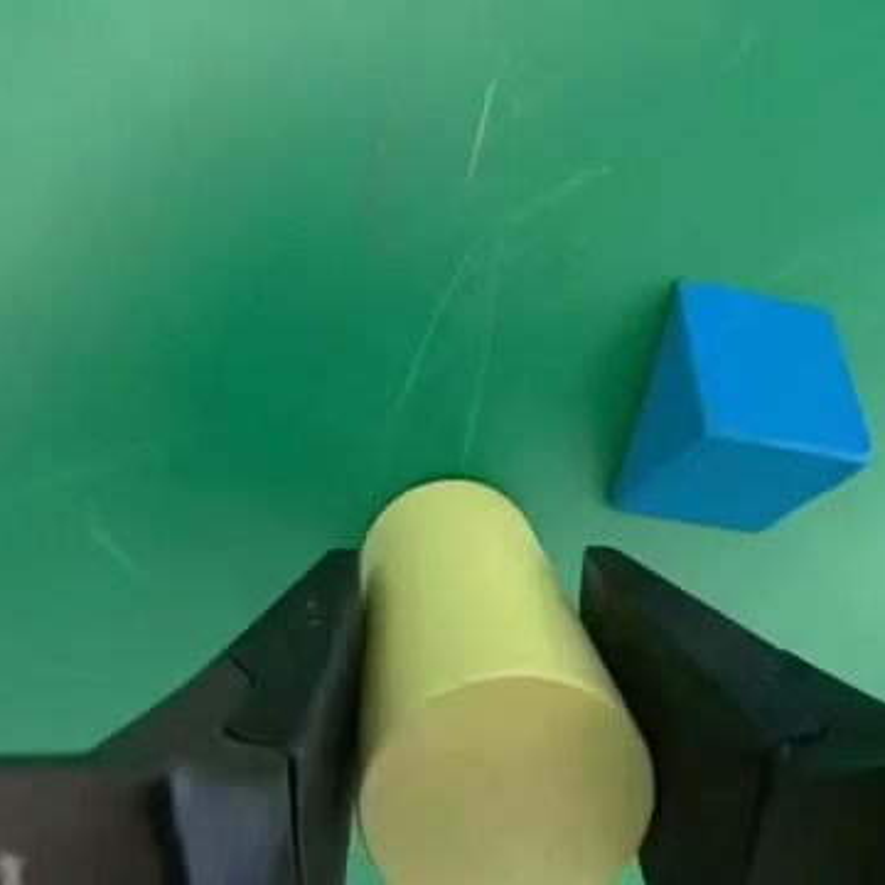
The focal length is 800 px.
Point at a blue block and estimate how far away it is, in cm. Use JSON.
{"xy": [741, 409], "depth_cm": 11.2}
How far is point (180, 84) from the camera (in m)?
0.097
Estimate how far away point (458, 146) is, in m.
0.107
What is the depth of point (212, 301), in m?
0.105
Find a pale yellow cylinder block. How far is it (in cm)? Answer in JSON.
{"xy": [497, 714], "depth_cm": 7.2}
